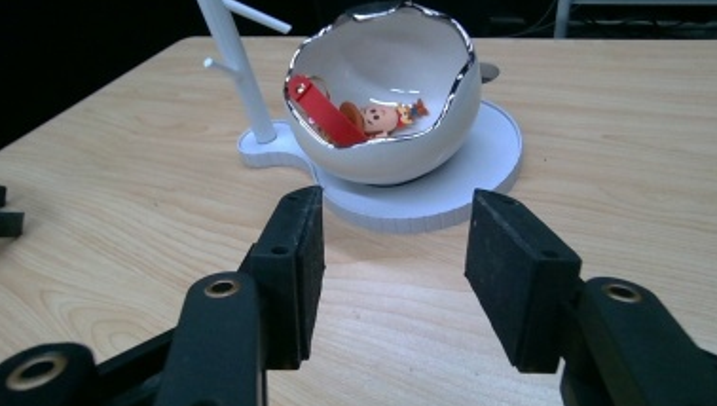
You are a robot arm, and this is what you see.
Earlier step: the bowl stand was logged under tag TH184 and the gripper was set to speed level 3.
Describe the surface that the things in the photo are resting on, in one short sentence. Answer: They are resting on a light wood-grain tabletop.
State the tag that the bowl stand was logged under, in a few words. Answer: Tag TH184
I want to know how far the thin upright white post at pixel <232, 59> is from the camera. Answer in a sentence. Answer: The camera is separated from the thin upright white post at pixel <232, 59> by 33.5 cm.
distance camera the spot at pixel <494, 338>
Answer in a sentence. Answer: Along the camera's viewing axis, the spot at pixel <494, 338> is 21.9 cm out.
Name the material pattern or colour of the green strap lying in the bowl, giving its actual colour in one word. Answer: Red
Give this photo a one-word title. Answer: Trinkets
